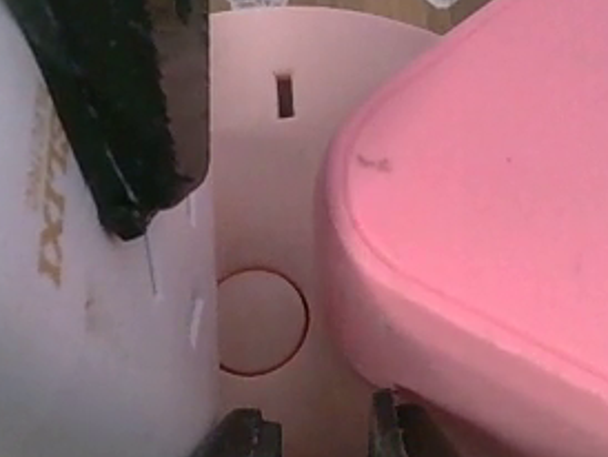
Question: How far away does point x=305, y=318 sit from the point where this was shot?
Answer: approximately 10.4 cm

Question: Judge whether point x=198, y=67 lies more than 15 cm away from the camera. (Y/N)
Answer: N

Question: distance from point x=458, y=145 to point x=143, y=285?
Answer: approximately 3.3 cm

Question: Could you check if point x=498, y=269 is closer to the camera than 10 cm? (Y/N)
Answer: Y

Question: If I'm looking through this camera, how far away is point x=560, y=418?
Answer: approximately 7.6 cm

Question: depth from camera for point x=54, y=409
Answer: approximately 6.0 cm

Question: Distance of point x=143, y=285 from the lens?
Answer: approximately 7.5 cm

